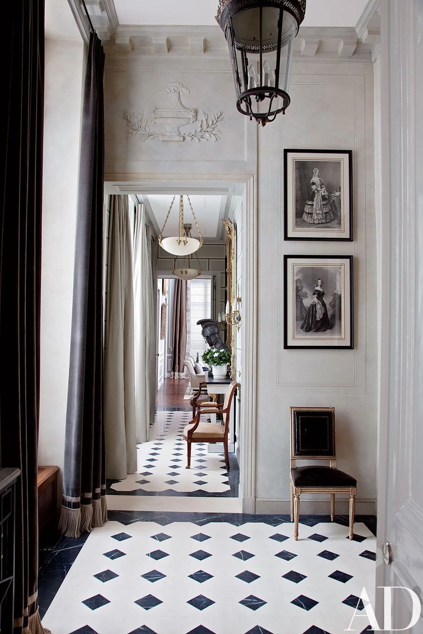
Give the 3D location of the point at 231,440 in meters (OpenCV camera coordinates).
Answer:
(0.28, 1.70, 6.43)

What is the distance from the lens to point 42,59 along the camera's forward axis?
2479mm

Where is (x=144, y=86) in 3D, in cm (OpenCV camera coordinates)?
(-56, -195, 395)

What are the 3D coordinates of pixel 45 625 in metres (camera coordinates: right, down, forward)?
(-0.81, 1.50, 2.28)

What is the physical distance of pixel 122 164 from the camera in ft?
12.8

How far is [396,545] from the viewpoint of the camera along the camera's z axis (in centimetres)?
102

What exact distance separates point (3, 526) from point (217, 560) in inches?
65.4

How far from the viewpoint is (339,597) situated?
102 inches

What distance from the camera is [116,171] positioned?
391 centimetres

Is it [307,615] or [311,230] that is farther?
[311,230]

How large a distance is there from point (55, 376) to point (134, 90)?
2457mm

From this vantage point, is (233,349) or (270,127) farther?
(233,349)

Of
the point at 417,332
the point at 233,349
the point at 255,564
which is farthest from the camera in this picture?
the point at 233,349

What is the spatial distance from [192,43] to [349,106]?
1395mm

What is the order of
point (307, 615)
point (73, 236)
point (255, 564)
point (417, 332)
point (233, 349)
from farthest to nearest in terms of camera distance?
point (233, 349) → point (73, 236) → point (255, 564) → point (307, 615) → point (417, 332)

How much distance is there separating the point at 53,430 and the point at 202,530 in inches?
52.9

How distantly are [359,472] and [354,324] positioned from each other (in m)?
1.22

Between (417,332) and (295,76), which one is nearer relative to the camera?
(417,332)

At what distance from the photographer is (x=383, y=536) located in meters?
1.10

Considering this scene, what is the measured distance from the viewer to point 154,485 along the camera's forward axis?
444cm

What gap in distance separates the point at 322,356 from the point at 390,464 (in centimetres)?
283

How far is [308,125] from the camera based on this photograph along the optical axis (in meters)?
3.94

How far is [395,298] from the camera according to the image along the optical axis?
3.48ft
